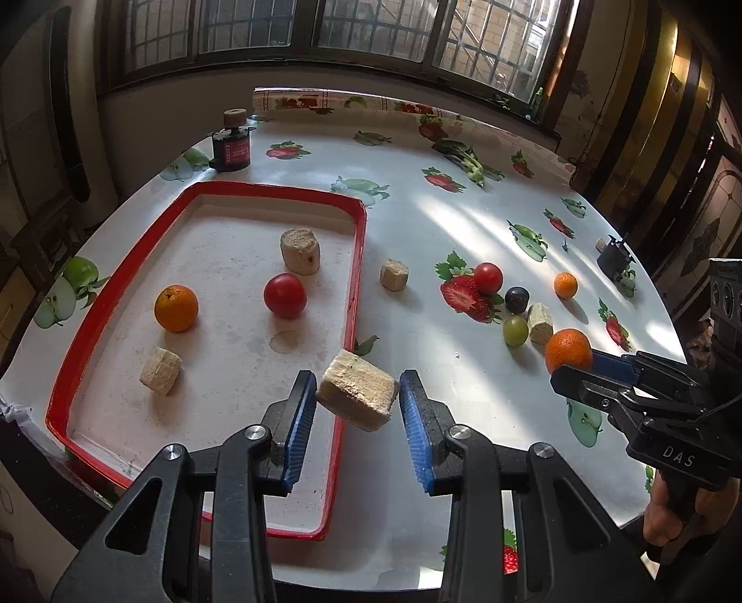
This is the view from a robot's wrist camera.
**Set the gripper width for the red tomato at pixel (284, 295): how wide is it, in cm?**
Around 3.1 centimeters across.

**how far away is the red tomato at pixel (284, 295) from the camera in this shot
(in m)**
I'd say 0.199 meters.

